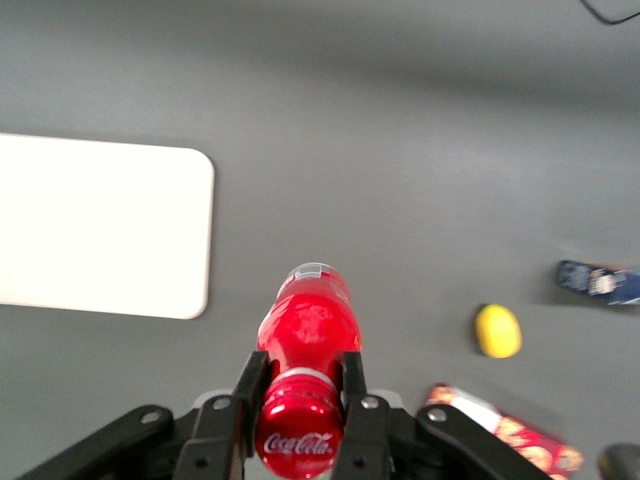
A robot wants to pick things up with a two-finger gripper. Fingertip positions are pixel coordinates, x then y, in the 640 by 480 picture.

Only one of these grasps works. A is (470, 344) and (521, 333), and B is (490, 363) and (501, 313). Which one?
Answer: A

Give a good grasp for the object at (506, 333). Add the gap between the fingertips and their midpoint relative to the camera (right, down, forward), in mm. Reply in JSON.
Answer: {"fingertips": [[469, 324], [519, 331]], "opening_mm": 80, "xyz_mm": [264, 136, 596]}

